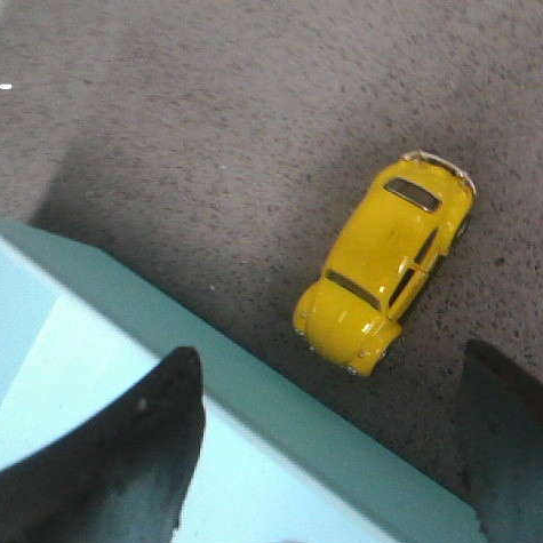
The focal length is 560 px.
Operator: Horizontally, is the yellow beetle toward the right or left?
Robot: right
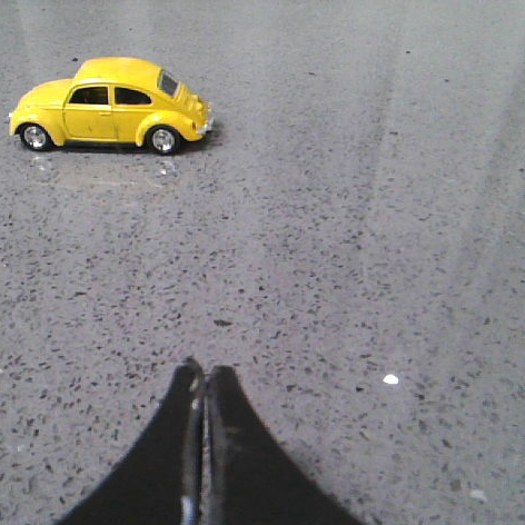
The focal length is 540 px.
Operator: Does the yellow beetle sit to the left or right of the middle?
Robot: left
